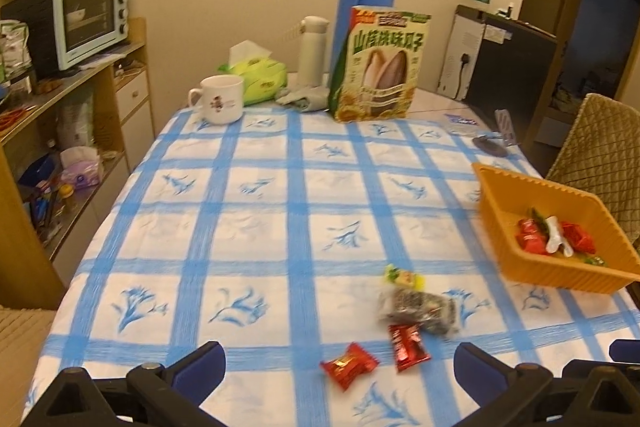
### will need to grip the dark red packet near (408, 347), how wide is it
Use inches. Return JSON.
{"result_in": 1.1}

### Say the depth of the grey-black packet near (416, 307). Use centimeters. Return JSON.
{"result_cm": 35.0}

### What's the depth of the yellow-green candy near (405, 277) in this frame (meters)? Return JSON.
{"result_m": 0.390}

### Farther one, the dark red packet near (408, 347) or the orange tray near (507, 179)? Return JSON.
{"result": "orange tray"}

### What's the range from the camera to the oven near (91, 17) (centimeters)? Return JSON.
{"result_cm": 79.1}

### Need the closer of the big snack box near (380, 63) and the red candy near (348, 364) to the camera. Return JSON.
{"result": "red candy"}

